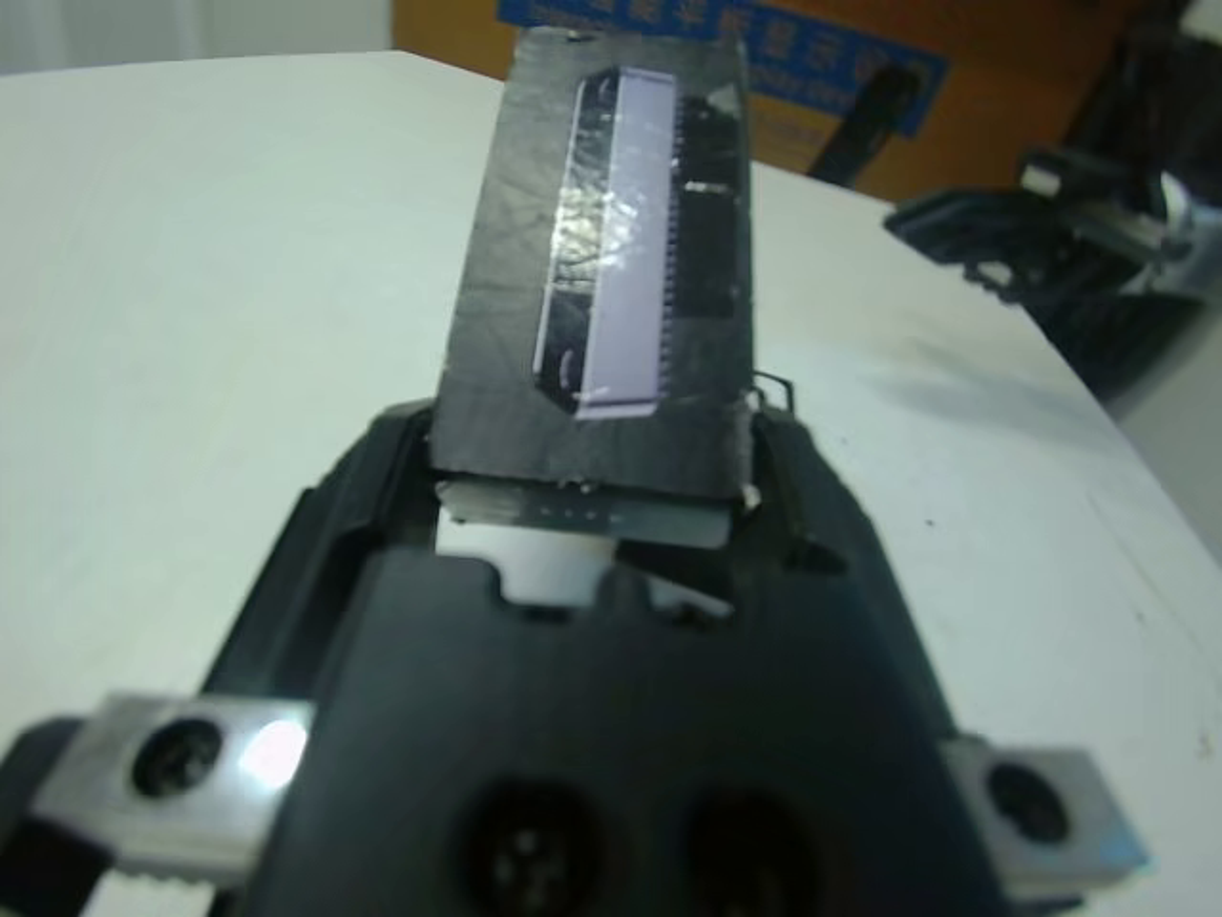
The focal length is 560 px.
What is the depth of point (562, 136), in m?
0.119
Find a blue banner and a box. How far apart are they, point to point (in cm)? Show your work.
Blue banner: pixel (808, 62), depth ~ 163.7 cm
Box: pixel (596, 377), depth ~ 9.7 cm
Difference across the image ~ 133.4 cm
Depth difference = 163.7 - 9.7 = 154.0 cm
Total distance = sqrt(difference across the image**2 + depth difference**2) = sqrt(133.4**2 + 154.0**2) = 203.7 cm
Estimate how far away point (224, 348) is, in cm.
21.6
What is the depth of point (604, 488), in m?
0.091
